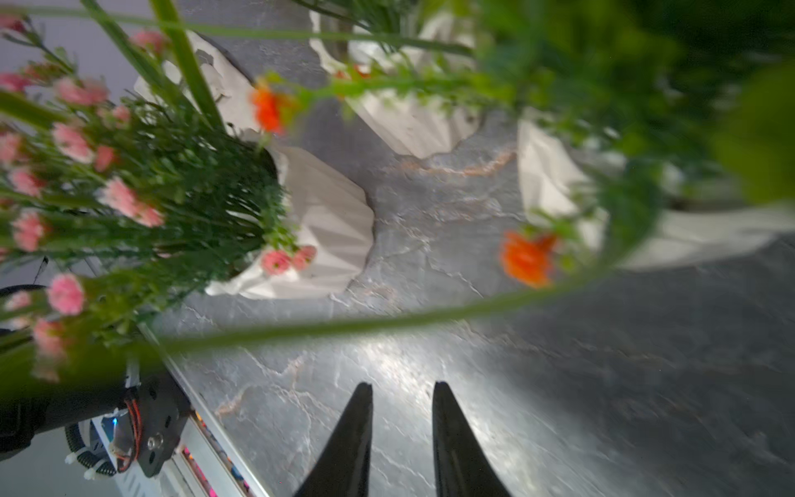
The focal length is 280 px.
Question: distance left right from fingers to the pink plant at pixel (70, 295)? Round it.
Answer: 8 centimetres left.

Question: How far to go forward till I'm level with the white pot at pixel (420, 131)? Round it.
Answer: 11 centimetres.

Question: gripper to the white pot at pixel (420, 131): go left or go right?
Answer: Right.

